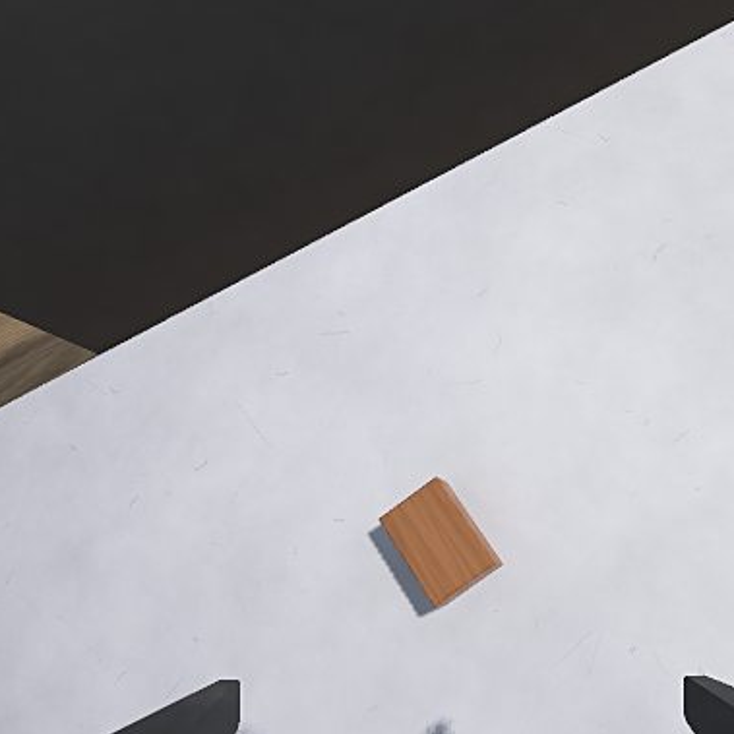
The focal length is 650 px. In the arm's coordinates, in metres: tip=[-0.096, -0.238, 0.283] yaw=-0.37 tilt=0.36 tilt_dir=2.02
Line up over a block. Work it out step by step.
Block: at (440, 543)
Where the gripper would land: (541, 627)
Error right in the image ≈ -0.048 m
Error up in the image ≈ 0.045 m
Image right, in the arm's axes = (cos(yaw), sin(yaw)) = (cos(-0.37), sin(-0.37)) = (0.932, -0.362)
Image up, in the arm's axes = (-sin(yaw), cos(yaw)) = (0.362, 0.932)
Move = error right × image right + error up × image up = -0.048 × (0.932, -0.362) + 0.045 × (0.362, 0.932) = (-0.028, 0.059) m
Target = tip + move = (-0.096, -0.238) + (-0.028, 0.059) = (-0.124, -0.179) m
Distance to move = √((-0.028)² + 0.059²) = 0.065 m
Lined up already (within 0.02 m)? 0.065 ≥ 0.02, so no
